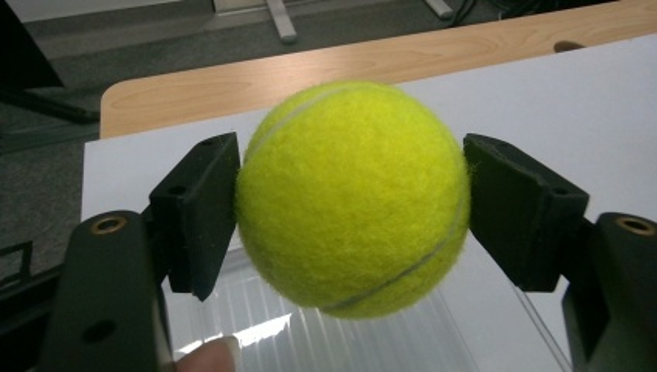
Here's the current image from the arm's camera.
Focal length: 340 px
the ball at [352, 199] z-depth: 6.6 cm
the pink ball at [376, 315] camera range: no pink ball visible
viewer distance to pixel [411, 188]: 6.8 cm
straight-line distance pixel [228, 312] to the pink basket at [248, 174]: not found
